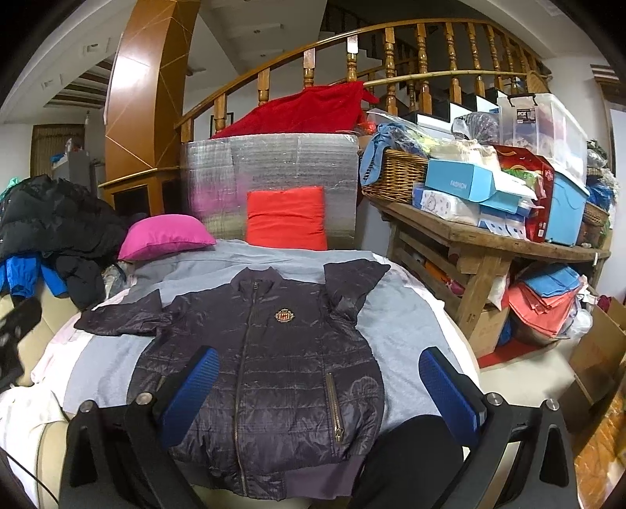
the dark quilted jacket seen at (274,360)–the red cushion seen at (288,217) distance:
846 mm
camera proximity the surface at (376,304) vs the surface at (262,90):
The surface at (376,304)
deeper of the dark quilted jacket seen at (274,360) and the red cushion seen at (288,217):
The red cushion
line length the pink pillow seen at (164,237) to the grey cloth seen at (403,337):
857 mm
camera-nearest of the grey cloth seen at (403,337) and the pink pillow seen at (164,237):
The grey cloth
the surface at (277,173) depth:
1197 mm
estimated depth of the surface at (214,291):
692 mm
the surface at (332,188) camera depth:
1243 mm
